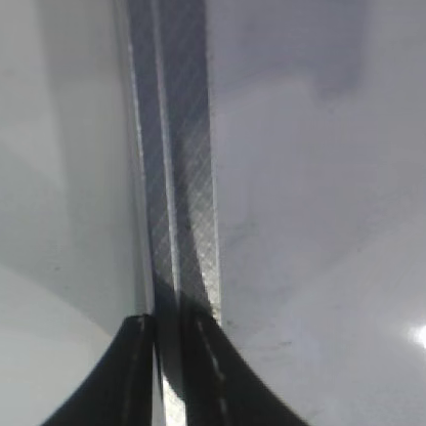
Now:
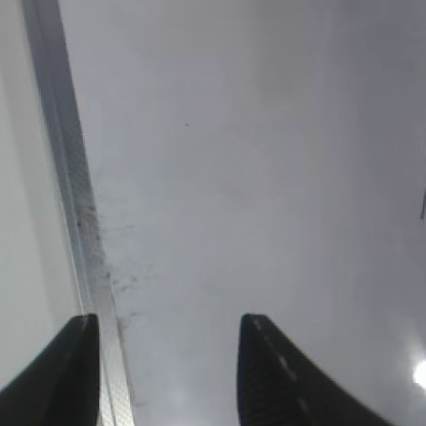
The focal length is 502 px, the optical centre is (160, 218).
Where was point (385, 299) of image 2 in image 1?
out of view
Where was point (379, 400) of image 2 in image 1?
out of view
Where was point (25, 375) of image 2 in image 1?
on the gripper
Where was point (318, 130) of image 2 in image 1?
out of view
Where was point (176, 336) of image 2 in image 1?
out of view
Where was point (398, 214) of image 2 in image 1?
out of view
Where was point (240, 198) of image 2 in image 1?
out of view
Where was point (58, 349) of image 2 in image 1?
on the gripper
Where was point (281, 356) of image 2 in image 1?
on the gripper
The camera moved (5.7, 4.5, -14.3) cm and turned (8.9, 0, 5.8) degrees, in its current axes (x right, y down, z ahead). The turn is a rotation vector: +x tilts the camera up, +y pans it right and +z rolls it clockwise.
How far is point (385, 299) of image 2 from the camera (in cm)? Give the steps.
Same point in image 1: out of view, so can't triangulate
Depth ≈ 31.6 cm
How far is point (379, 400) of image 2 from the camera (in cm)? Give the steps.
Same point in image 1: out of view, so can't triangulate
Depth ≈ 32.5 cm
